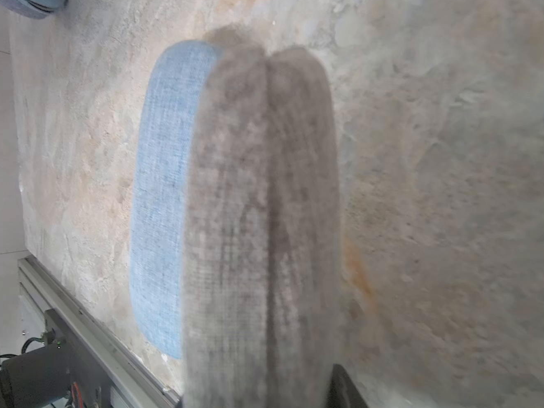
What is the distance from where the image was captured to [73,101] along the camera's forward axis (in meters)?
0.32

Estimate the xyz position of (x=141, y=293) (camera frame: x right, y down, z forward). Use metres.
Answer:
(-0.078, 0.050, 0.163)

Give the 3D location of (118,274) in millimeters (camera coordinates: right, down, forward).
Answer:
(-153, 66, 271)

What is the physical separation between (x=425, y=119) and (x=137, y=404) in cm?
31.0

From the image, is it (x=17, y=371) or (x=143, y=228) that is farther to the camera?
(x=17, y=371)

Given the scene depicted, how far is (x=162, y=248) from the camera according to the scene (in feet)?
0.48

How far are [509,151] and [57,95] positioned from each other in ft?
1.47

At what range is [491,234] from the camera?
0.09 metres

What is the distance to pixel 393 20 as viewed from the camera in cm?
10.4

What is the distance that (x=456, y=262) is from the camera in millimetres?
95

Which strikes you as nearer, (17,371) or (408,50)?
(408,50)

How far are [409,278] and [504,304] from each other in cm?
2.8

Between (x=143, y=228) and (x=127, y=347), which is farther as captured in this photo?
(x=127, y=347)

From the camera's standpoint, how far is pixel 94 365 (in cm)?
29.7

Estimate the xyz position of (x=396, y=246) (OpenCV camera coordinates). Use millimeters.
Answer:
(48, 16, 107)

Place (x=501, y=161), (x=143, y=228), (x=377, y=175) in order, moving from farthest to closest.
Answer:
1. (x=143, y=228)
2. (x=377, y=175)
3. (x=501, y=161)

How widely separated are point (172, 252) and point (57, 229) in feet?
1.15

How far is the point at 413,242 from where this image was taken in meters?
0.10

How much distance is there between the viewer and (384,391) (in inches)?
4.40

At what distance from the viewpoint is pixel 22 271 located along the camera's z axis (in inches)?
20.66

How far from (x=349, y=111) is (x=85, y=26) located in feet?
0.99

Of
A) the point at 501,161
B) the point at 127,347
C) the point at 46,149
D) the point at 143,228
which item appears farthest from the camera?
the point at 46,149

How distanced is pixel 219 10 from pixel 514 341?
0.633ft
